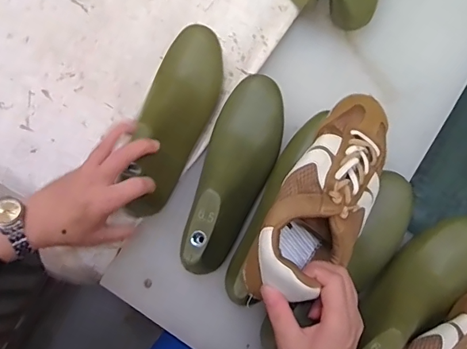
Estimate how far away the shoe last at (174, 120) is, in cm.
48.6
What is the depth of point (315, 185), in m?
0.372
